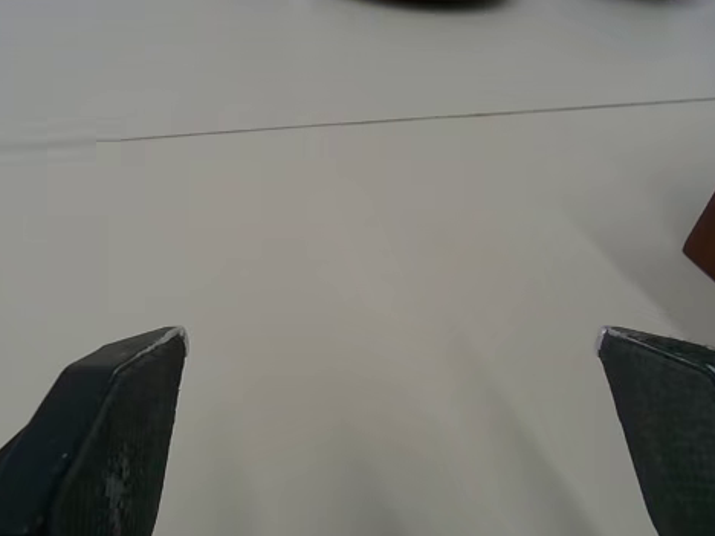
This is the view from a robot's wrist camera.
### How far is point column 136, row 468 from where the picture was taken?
7.5 centimeters.

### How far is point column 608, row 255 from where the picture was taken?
23.7 centimeters.

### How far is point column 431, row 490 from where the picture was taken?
14.7 centimeters.

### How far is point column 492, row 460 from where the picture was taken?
15.6 centimeters.

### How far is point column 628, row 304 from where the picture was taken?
21.6 centimeters.

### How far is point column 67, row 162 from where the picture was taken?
25.2 centimeters.

